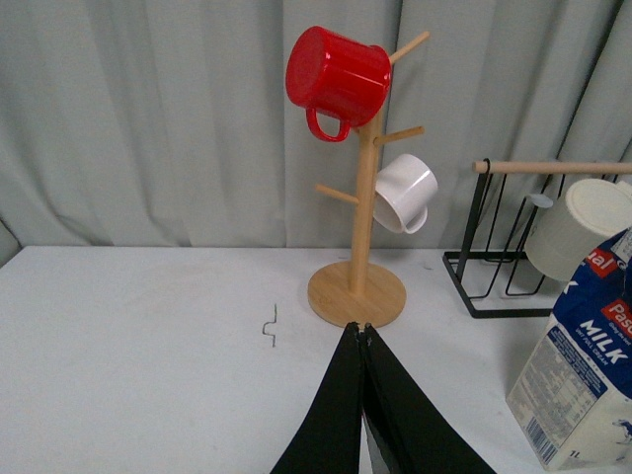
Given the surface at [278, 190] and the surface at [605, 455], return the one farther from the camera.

The surface at [278, 190].

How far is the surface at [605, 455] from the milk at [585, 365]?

8.3 cm.

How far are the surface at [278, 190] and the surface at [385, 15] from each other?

24.4 cm.

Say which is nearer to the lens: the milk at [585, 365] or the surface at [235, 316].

The milk at [585, 365].

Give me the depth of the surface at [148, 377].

41.1 cm.

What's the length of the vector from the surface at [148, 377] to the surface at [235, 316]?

12.1 cm.

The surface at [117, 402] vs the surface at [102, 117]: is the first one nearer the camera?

Yes.

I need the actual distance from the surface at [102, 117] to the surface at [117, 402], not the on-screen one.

32.1 cm.

